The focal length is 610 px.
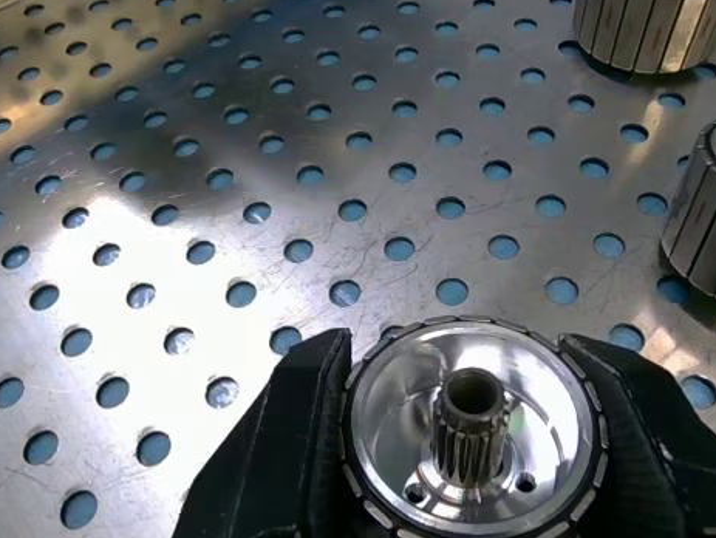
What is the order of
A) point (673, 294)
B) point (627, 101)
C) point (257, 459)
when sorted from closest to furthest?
1. point (257, 459)
2. point (673, 294)
3. point (627, 101)

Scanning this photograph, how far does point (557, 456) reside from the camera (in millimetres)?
76

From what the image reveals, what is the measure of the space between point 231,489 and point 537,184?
98 millimetres

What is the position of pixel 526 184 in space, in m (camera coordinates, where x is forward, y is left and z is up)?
(0.135, -0.038, 0.019)

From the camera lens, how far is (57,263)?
0.136m

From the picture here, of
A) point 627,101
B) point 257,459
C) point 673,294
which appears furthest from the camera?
point 627,101

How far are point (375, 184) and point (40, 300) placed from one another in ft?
0.253

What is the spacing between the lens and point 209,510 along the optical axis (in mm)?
63

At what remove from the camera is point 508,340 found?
85 millimetres

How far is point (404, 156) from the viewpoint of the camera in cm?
14.3

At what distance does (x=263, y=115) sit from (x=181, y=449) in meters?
0.087

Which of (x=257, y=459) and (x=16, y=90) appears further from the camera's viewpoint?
(x=16, y=90)

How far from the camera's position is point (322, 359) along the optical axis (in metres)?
0.087

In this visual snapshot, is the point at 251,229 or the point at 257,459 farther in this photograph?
the point at 251,229

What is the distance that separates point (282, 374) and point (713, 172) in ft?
0.264

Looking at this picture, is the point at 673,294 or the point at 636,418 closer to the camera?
the point at 636,418

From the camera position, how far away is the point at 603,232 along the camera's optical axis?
125 mm

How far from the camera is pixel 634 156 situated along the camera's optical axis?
5.39 inches

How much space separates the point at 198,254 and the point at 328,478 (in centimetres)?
7.4

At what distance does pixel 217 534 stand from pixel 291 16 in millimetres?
160

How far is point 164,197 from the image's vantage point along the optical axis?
14.5 cm

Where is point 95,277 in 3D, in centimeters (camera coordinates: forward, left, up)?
(13.2, 5.7, -0.2)

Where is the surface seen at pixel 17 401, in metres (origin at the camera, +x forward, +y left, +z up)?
(0.117, 0.065, -0.026)
